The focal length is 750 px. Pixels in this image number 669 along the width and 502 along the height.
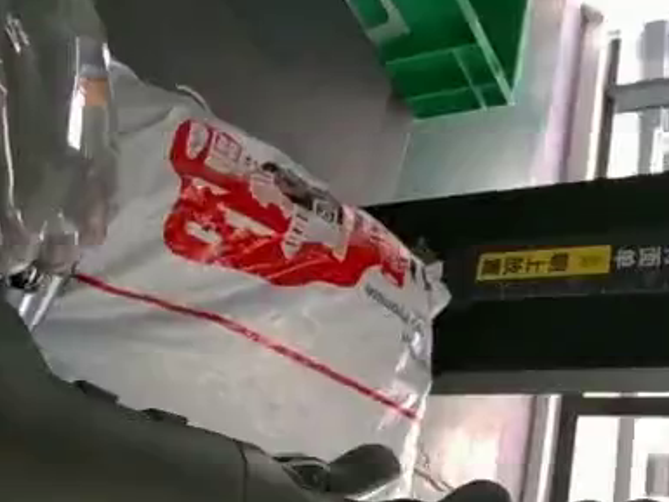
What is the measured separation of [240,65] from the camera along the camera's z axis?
0.522 metres

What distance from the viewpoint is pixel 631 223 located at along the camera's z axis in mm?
475

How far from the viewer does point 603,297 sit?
45.9 centimetres

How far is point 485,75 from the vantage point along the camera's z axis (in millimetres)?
697

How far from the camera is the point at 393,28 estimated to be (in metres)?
0.678

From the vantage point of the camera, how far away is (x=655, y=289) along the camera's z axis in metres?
0.442

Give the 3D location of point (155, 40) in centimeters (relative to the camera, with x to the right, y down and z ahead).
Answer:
(-9.5, -11.5, 45.0)

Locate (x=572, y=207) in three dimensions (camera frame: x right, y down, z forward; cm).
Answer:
(16.5, -3.1, 50.6)

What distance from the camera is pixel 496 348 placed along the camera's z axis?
48.0 cm

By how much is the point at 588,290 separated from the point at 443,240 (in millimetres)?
122

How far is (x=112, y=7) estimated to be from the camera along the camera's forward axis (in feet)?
1.386

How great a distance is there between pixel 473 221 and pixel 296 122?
0.491 ft

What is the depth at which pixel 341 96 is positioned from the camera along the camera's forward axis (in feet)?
2.097

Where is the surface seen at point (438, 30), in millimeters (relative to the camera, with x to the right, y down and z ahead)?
(95, -196, 678)
